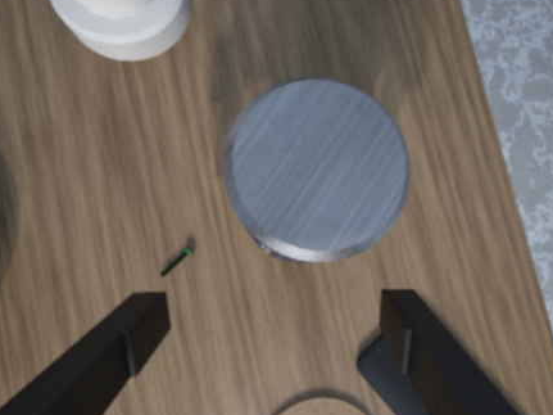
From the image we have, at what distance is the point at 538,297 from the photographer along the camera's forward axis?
0.21 meters

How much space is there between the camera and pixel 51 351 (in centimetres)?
19.9

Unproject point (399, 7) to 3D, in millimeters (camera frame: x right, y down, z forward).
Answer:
(103, -161, 255)

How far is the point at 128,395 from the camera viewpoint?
19.4cm

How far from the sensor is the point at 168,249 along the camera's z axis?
8.41 inches

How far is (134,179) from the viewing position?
22.3 cm

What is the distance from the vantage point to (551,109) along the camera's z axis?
0.92 m

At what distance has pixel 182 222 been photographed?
0.22 metres

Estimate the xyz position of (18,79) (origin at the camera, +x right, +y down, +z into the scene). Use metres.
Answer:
(-0.180, -0.086, 0.236)

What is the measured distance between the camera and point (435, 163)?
230 mm
